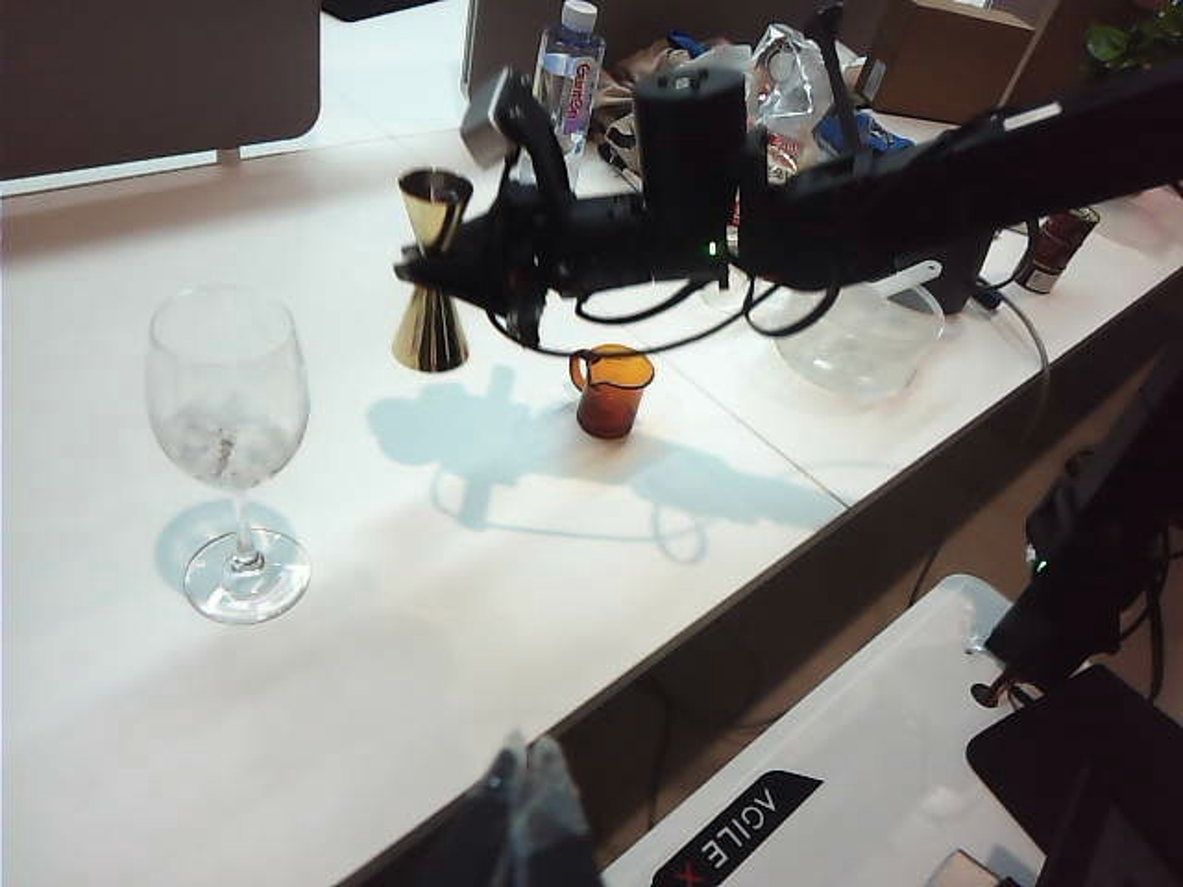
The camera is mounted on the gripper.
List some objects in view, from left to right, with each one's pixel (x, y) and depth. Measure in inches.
clear wine glass: [228, 398], 16.1 in
amber glass cup: [612, 379], 27.2 in
cardboard box: [930, 60], 56.4 in
green plant: [1158, 37], 53.8 in

